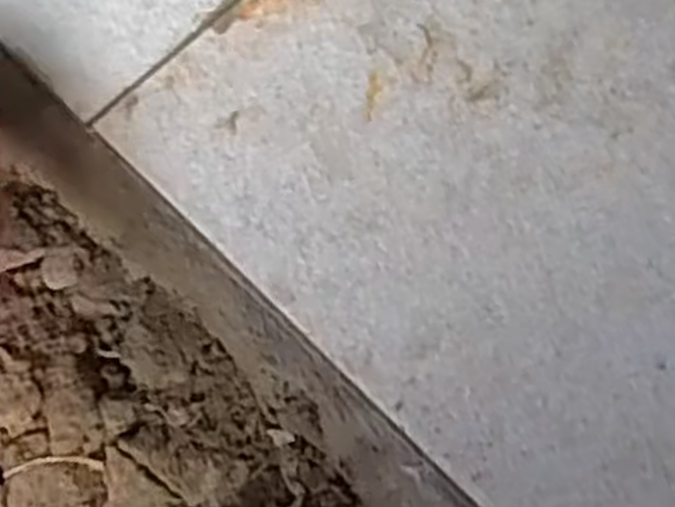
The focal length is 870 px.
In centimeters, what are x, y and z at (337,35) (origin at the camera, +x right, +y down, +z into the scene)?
(0.0, -12.7, 50.3)

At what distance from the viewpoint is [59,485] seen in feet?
1.73

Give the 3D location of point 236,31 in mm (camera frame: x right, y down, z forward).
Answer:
(-58, -130, 510)

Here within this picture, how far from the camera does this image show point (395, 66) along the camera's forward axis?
495mm

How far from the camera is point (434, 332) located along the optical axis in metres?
0.45

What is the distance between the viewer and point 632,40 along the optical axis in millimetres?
485

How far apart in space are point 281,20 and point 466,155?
137 mm

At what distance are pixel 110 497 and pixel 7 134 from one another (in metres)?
0.21

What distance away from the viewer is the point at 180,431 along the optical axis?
517mm

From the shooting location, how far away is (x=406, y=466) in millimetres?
452

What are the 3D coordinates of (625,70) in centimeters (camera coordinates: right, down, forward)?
(16.7, -10.5, 48.1)

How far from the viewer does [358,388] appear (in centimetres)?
45.5

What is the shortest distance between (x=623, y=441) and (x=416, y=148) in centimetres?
18.6

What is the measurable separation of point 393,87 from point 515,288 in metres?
0.13

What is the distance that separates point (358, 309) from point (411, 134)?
0.10 meters

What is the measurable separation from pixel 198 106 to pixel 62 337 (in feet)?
0.51

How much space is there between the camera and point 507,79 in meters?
0.49

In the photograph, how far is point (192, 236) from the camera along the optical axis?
1.596ft
